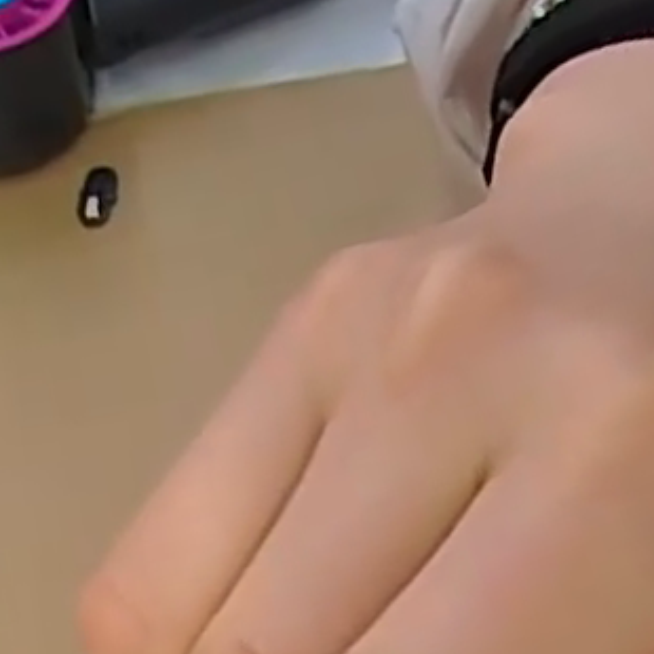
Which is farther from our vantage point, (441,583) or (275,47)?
(275,47)

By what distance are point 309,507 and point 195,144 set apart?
0.969 feet

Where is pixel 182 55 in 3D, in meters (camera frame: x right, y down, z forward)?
(-0.044, -0.082, 0.430)

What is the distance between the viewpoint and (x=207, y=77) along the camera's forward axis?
1.451ft

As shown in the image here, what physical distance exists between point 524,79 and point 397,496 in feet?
0.373

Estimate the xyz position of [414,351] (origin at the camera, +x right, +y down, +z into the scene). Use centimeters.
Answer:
(0.8, 0.2, 13.6)

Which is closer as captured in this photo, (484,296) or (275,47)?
(484,296)

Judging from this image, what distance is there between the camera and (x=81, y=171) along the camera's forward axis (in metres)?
0.413

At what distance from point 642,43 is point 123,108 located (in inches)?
9.42

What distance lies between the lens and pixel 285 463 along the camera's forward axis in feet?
0.470

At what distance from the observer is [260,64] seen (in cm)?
45.0

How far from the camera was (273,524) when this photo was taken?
0.141m

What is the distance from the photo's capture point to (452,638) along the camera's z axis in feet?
0.400

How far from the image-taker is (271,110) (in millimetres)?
431

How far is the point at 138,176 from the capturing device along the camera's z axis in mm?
417

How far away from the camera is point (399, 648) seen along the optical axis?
12.1cm

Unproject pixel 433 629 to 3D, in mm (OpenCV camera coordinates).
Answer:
(9, 27, 123)

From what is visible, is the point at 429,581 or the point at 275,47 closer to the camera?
the point at 429,581

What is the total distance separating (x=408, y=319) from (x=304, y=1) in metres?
0.323
